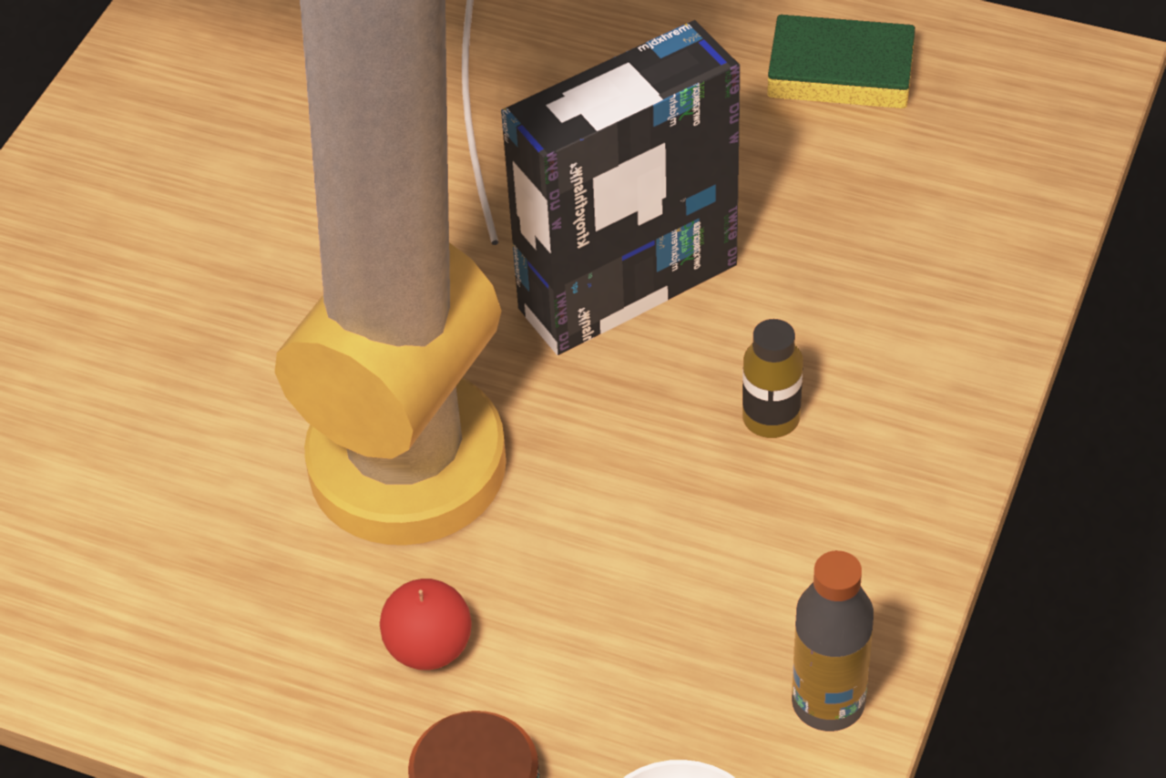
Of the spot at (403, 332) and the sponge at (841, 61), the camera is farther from the sponge at (841, 61).
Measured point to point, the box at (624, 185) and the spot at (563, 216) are 0.05m apart.
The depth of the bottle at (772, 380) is 1.77m.
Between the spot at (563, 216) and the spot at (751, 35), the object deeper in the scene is the spot at (751, 35).
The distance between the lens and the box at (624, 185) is 1.78m.
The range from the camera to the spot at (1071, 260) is 1.92m.
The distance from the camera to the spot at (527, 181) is 1.76m.
